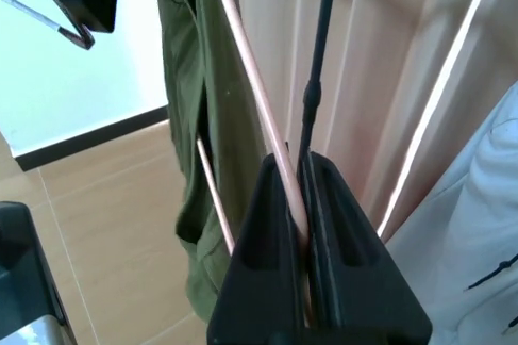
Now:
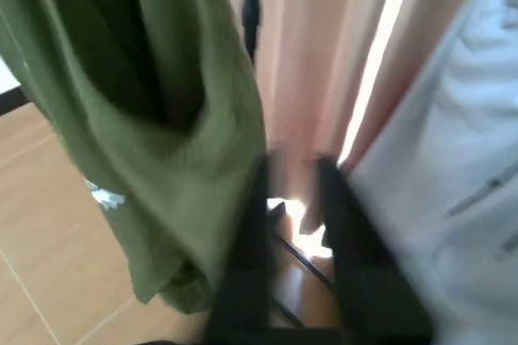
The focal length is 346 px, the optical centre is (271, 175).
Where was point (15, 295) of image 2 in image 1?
[76, 305]
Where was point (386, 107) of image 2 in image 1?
[427, 182]
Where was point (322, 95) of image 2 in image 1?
[370, 164]
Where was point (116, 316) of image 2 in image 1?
[157, 341]
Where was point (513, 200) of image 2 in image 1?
[514, 281]
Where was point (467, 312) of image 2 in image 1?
out of view
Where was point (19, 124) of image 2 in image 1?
[104, 155]
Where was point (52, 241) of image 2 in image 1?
[114, 262]
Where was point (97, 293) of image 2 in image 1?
[144, 316]
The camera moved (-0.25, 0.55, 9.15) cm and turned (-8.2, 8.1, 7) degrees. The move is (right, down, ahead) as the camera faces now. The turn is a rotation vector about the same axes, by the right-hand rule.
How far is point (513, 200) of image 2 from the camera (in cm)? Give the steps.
Same point in image 1: (514, 281)
Lens distortion: small
Corrected for the turn = (514, 281) rotated by (8.2, -8.1, -7) degrees = (449, 198)
Disparity in x = 449 - 513 = -64 px
Pixels from centre = 449 - 271 = 178 px
Depth = (focal length · move right - pixels from centre · move ahead) / disparity = (346 · (-0.25) - 178 · 9.15) / (-64) = (-86.5 - 1628.7) / (-64) = -1715.2 / (-64) = 26.8 cm
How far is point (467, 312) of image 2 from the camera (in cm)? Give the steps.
Same point in image 1: out of view, so can't triangulate
Depth by eye ≈ 34.3 cm
